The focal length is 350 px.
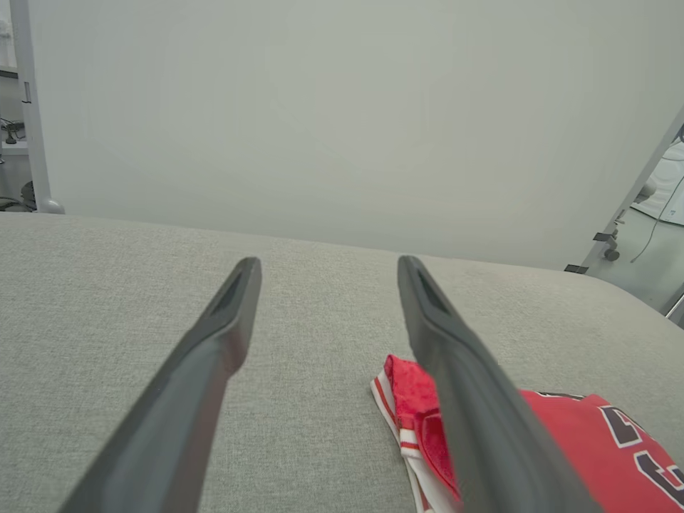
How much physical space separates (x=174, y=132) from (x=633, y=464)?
70.5cm

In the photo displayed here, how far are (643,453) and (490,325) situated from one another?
16.5cm

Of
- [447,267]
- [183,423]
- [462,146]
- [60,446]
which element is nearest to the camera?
[183,423]

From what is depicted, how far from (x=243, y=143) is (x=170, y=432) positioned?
623 mm

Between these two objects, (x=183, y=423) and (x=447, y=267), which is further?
(x=447, y=267)

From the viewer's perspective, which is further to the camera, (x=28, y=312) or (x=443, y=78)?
(x=443, y=78)

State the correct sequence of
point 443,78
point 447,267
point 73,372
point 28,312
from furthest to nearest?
1. point 443,78
2. point 447,267
3. point 28,312
4. point 73,372

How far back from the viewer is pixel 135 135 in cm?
58.1

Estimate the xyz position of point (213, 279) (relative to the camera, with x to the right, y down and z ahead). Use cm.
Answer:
(-13.0, 2.3, 34.7)

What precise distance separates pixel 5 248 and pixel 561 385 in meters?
0.562

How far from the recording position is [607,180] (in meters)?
0.761

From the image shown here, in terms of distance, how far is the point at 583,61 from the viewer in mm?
618

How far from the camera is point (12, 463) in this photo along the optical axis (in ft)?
0.568

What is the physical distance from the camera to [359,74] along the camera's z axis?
0.580 meters

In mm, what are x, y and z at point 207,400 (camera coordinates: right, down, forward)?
(-26, 28, 67)

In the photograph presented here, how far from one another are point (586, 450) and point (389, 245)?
54.8 centimetres

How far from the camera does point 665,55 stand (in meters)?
0.630

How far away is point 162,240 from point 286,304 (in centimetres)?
18.0

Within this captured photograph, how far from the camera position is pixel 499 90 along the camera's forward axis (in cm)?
62.6

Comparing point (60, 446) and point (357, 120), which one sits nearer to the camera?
point (60, 446)

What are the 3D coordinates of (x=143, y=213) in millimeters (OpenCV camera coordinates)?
(-392, -86, 659)

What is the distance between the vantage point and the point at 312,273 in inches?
15.97

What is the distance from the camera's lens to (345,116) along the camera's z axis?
614 mm
